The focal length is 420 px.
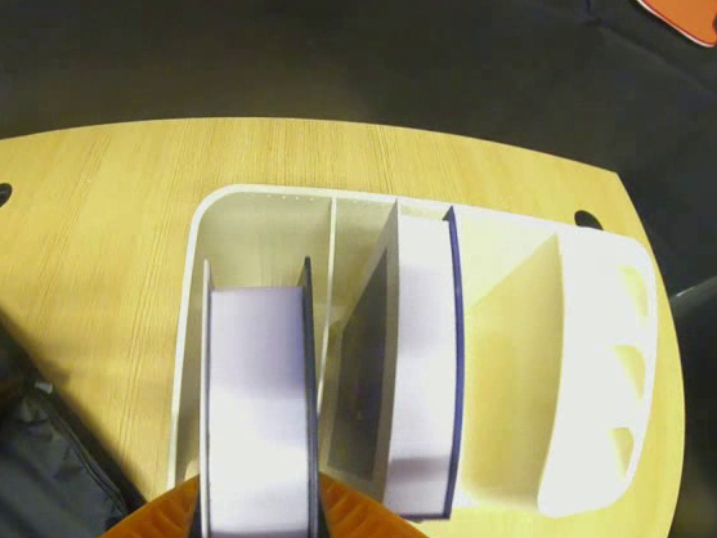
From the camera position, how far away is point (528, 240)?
0.974ft

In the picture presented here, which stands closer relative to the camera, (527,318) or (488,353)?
(527,318)

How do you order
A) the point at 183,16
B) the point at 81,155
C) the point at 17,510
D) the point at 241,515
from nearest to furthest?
the point at 241,515 → the point at 17,510 → the point at 183,16 → the point at 81,155

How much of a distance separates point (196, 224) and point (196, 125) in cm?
36.0

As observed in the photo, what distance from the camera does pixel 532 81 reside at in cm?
41.5

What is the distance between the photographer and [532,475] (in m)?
0.243

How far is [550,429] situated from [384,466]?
16.3cm

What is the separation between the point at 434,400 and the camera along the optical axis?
0.160m

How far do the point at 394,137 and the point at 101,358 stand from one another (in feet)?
1.602

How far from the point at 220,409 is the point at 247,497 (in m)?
0.033

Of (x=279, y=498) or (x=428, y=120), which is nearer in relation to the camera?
(x=279, y=498)

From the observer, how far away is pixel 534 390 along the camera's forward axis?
279 mm

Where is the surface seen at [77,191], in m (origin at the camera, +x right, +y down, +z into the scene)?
(-0.353, -0.129, 0.439)

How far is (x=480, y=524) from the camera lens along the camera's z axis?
331 millimetres

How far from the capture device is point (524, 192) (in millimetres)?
553

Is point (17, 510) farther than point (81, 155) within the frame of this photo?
No

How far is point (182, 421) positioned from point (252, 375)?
0.123 m

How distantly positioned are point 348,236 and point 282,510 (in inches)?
8.85

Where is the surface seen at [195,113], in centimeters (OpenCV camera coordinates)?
(-20.7, -25.0, 50.1)

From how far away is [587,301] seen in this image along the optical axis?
11.20 inches

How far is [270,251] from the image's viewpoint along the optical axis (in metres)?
0.319

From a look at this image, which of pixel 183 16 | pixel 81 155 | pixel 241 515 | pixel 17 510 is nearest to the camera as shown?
pixel 241 515

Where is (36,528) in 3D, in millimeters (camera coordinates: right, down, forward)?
(-280, 271, 218)
